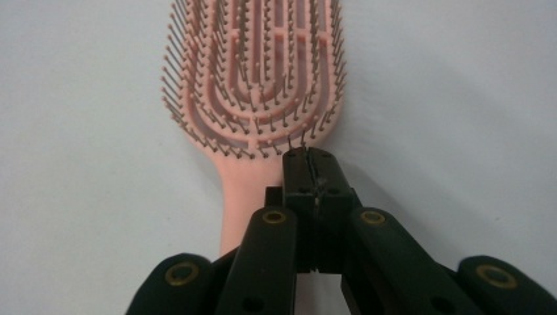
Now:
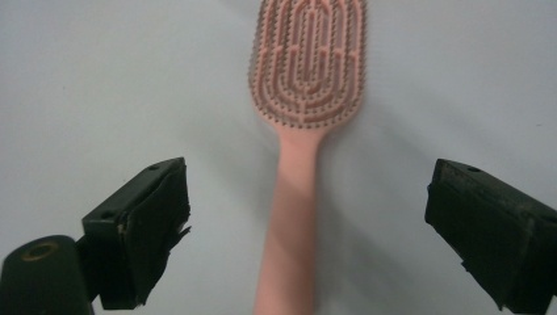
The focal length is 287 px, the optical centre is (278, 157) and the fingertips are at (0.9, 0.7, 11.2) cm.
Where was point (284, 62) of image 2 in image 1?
[222, 56]
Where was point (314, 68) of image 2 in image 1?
[267, 61]
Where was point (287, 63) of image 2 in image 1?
[226, 57]
